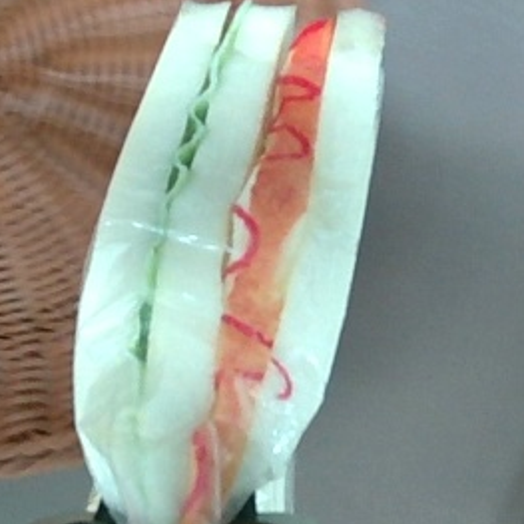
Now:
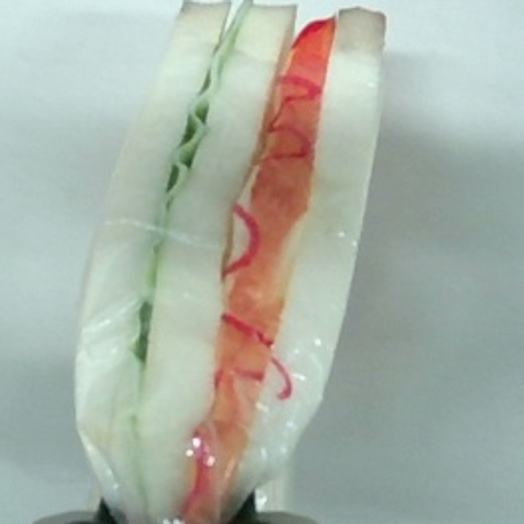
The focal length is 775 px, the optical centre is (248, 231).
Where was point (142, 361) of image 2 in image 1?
moved
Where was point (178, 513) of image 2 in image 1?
moved
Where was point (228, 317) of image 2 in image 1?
moved
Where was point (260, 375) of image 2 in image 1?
moved
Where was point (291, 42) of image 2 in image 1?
moved
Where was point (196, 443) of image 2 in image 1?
moved
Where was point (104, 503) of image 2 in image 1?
on the gripper
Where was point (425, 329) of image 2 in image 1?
out of view
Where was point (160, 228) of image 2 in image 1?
moved
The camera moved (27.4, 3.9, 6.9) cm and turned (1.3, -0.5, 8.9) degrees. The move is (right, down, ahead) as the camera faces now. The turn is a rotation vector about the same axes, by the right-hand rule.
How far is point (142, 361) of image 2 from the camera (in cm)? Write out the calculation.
In image 1: it moved, so can't triangulate
Depth ≈ 12.9 cm
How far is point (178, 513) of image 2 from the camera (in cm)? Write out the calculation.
In image 1: it moved, so can't triangulate
Depth ≈ 12.0 cm
